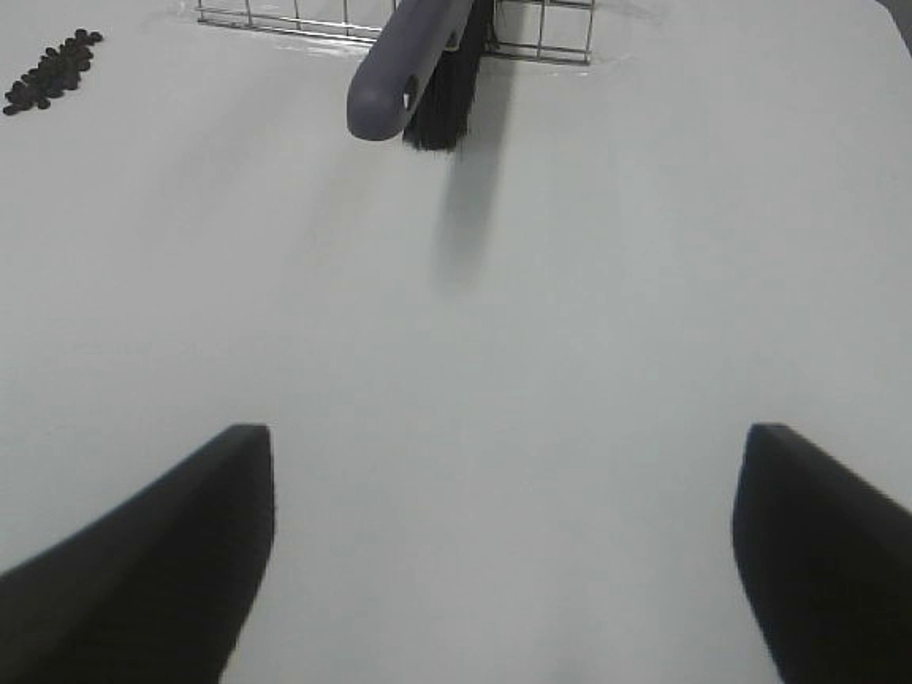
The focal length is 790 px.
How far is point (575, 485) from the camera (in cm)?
37.2
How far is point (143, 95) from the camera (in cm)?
54.1
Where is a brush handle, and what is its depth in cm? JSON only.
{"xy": [428, 22], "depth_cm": 40.4}
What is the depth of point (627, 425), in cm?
39.6
